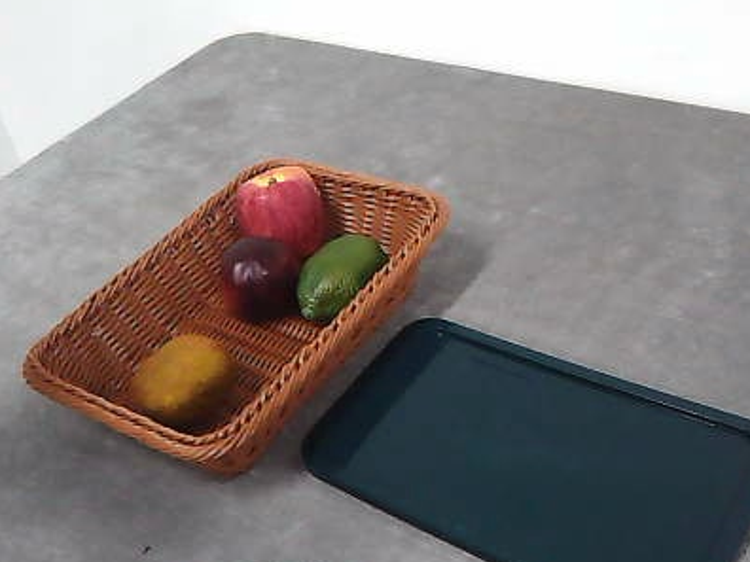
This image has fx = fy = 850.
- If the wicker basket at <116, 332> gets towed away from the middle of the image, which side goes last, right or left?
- right
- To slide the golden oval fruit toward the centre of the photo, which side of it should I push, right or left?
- left
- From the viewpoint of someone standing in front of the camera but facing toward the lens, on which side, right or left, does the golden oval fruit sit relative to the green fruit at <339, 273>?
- right
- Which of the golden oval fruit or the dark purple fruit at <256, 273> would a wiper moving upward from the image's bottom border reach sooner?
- the golden oval fruit
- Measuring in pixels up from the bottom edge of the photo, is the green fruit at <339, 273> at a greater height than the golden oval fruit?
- yes
